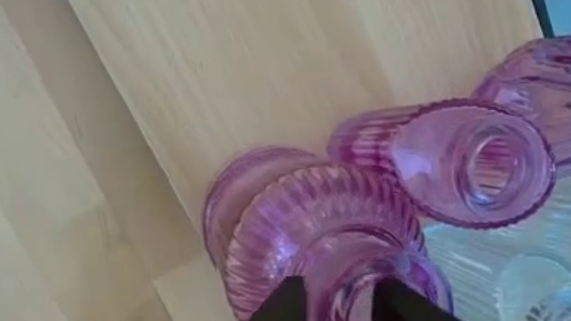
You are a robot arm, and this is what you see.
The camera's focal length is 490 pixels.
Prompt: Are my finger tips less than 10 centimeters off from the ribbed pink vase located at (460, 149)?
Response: yep

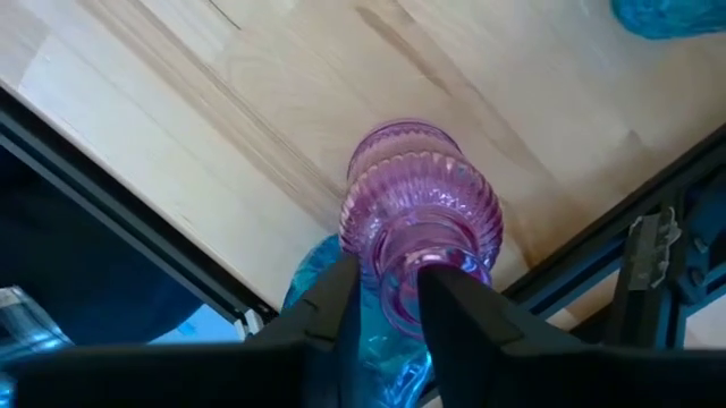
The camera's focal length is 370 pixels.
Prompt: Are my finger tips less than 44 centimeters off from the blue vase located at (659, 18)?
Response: yep

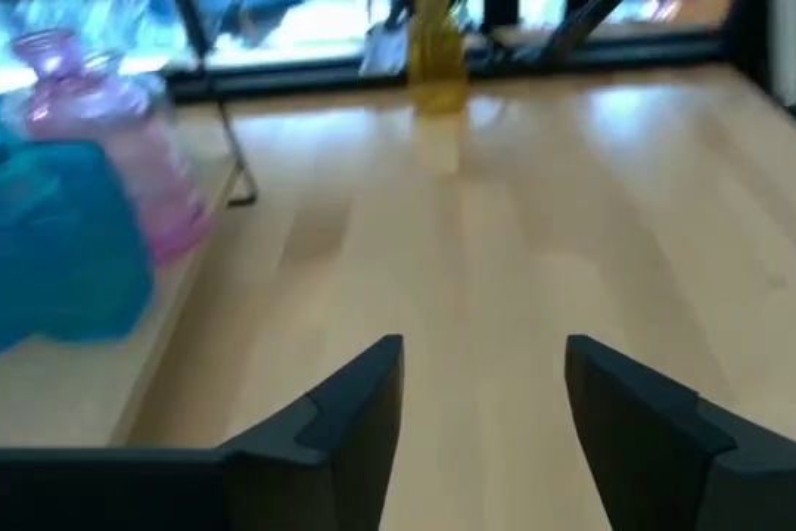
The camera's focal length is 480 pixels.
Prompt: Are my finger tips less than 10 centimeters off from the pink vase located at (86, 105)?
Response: nope

